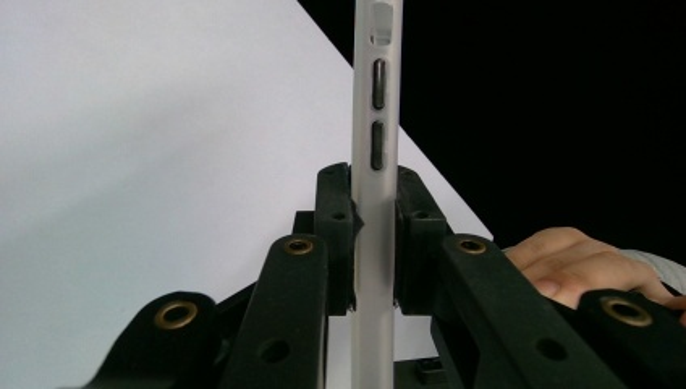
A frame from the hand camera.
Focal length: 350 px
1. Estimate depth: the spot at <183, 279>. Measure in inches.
10.0 in
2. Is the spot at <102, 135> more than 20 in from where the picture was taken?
no
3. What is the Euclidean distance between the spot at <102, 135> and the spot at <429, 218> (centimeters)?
27.3 cm
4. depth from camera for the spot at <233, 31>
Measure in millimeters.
384 mm
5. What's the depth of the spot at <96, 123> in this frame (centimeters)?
26.2 cm
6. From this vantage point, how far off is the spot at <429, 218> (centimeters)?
8.4 cm
